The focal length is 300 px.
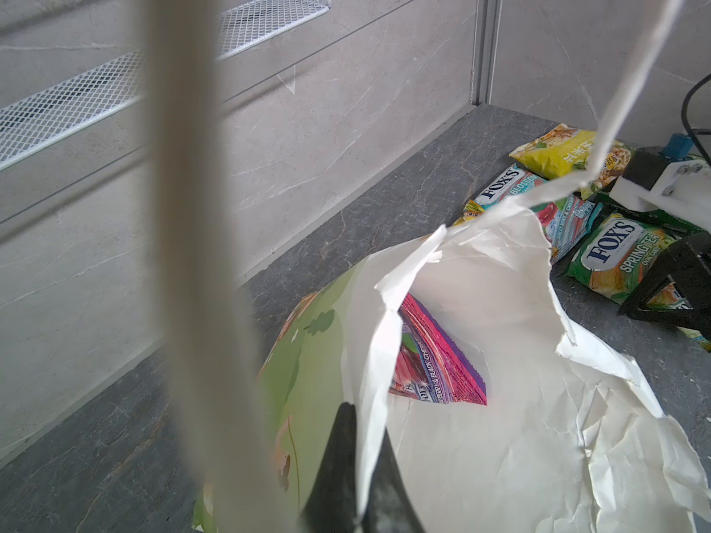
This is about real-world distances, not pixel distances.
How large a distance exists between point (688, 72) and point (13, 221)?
0.908m

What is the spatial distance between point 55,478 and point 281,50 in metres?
0.571

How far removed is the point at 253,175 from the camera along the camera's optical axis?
0.451 metres

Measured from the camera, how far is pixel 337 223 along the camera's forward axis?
1.735 feet

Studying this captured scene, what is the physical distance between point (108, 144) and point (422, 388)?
40.9cm

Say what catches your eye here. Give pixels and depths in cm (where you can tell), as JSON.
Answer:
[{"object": "bag", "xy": [487, 313]}, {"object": "packet", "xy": [434, 364], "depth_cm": 25.1}]

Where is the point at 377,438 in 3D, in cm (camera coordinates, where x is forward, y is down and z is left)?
(7.5, 3.9, -0.6)

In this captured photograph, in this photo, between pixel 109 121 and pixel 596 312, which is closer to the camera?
pixel 109 121

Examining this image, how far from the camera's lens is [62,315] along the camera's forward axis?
1.261 feet

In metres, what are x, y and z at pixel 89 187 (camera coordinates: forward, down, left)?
(0.338, -0.084, 0.300)

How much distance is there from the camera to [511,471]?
9.91 inches

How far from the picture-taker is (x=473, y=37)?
60.0cm

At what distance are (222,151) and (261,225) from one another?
0.131 metres

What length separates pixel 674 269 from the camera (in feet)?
0.754

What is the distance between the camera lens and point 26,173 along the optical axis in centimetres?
30.2

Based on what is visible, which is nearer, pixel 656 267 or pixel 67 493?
pixel 656 267

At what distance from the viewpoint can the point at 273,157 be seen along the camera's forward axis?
45.5cm

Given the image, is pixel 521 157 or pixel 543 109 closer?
pixel 521 157
